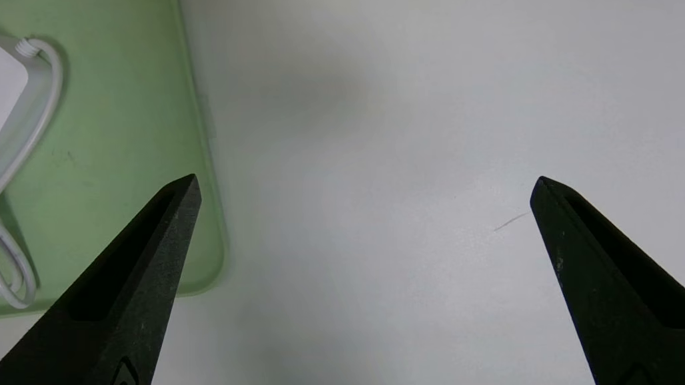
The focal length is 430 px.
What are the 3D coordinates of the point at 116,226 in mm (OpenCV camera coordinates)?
(-171, 26, 319)

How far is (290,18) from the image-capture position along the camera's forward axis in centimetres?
29.3

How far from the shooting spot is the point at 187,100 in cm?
30.2

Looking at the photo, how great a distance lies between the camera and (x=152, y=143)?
30.7 cm

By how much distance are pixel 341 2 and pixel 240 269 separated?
0.657 feet

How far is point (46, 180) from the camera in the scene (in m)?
0.316

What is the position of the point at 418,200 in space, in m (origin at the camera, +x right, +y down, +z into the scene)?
(0.053, 0.006, 0.306)

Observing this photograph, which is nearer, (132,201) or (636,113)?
(636,113)

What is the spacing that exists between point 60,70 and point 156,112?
2.95 inches

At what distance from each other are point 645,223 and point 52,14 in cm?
43.6

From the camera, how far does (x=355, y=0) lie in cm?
29.0

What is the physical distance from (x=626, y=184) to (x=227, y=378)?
12.74 inches

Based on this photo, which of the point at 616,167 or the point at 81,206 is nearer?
the point at 616,167

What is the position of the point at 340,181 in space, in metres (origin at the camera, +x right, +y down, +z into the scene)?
(-0.002, -0.007, 0.307)

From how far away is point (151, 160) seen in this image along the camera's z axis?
30.9cm

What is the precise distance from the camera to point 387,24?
0.290m

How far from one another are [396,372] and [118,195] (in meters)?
0.247

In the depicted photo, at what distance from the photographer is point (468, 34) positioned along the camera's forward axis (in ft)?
0.947

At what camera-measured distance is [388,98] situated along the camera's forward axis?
297mm

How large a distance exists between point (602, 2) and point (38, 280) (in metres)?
0.449
